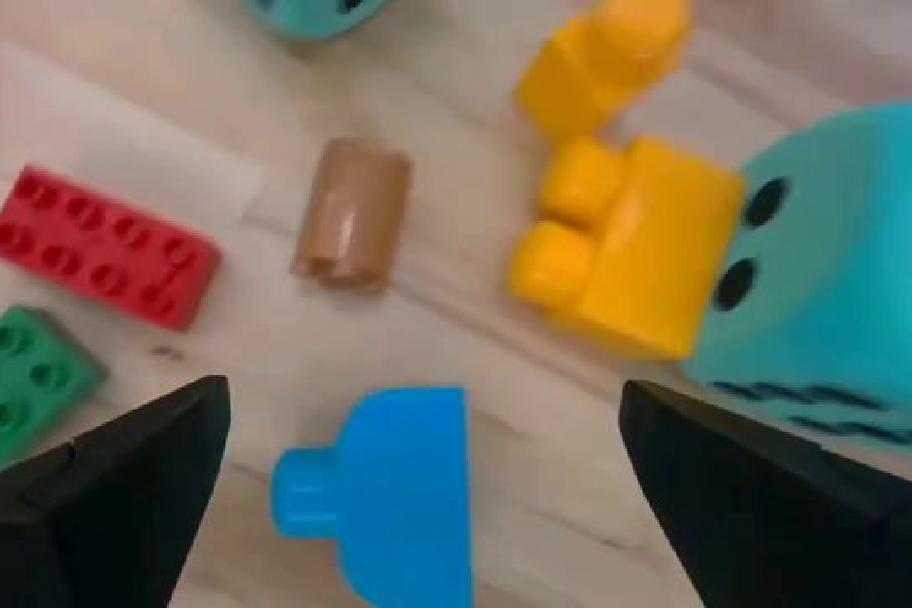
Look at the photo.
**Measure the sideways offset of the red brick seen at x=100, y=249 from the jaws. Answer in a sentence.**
With respect to the gripper tips, the lateral displacement of the red brick seen at x=100, y=249 is 9.8 cm to the left.

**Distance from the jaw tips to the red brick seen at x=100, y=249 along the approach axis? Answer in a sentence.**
The along-axis distance from the fingertips to the red brick seen at x=100, y=249 works out to 7.2 cm.

